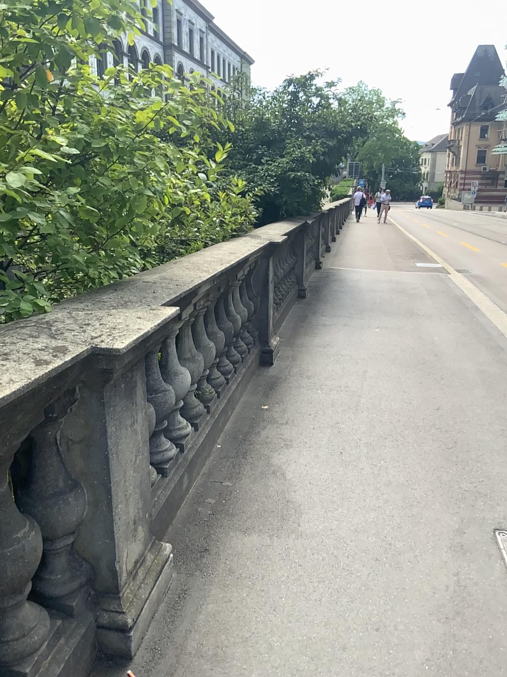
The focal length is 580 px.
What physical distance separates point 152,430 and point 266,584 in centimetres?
71

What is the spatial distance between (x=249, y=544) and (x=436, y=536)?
81cm

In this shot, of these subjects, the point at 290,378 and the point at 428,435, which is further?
the point at 290,378

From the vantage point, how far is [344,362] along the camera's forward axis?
4.72 meters

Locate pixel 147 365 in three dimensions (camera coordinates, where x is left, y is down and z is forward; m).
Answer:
(0.38, 0.10, 2.05)

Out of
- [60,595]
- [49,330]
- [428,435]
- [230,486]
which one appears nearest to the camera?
[49,330]

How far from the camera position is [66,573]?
170 cm

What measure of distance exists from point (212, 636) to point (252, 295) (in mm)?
2890

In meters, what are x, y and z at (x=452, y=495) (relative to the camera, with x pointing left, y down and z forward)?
(-0.98, 0.77, 2.85)

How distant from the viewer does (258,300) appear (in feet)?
15.2

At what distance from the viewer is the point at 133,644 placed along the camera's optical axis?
188 cm

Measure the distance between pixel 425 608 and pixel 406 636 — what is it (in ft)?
0.56

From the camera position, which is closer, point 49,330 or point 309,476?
point 49,330

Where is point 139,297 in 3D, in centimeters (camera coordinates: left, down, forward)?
(39, -14, 198)

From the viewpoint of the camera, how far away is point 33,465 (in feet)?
5.37

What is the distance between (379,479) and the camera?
296 cm

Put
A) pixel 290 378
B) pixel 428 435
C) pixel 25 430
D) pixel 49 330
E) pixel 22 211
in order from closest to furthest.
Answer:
pixel 25 430, pixel 49 330, pixel 22 211, pixel 428 435, pixel 290 378

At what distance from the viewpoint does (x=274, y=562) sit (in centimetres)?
229

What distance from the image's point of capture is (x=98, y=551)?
1805mm

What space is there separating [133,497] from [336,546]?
3.14ft

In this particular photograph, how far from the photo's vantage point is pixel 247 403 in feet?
12.8

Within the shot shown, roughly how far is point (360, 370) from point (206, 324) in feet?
5.63
